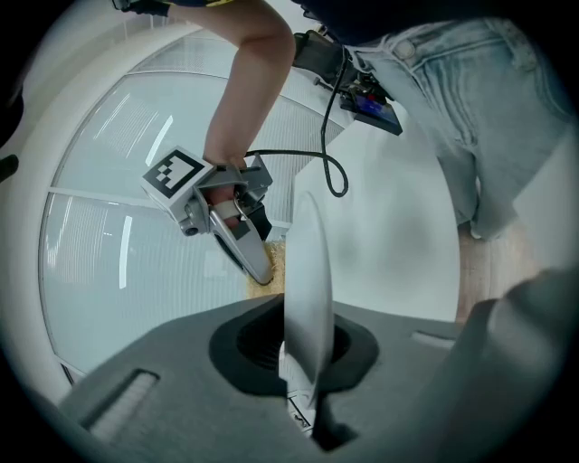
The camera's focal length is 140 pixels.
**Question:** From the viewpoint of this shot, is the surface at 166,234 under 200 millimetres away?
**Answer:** No.

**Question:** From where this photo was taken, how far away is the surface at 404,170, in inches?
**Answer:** 9.3 inches.

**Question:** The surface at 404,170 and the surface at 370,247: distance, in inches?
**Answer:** 7.7 inches.

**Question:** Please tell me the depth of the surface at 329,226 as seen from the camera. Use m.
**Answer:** 0.449 metres.

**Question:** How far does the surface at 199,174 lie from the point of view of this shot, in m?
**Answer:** 0.115 metres.

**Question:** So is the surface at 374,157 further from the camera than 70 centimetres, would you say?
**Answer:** No.

